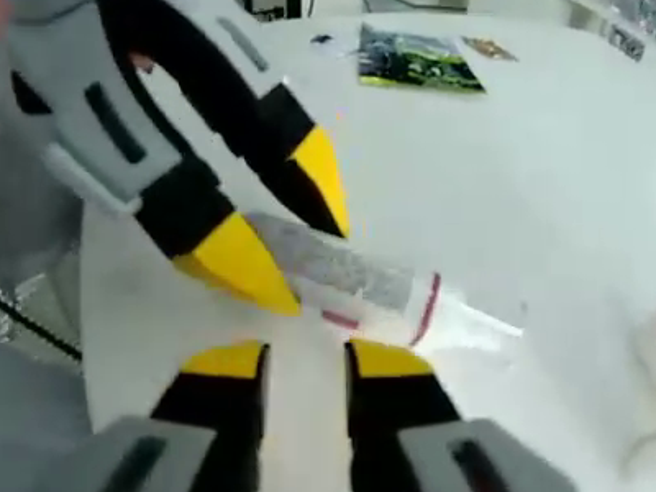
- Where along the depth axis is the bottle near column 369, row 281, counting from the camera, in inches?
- ~4.8 in
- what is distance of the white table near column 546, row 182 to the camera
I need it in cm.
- ~20.9 cm
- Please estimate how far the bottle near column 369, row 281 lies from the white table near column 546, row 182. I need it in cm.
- ~17.5 cm
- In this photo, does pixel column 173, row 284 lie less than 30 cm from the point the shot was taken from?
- yes
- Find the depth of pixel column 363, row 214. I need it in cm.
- ~18.4 cm
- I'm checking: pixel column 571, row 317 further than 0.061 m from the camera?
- yes
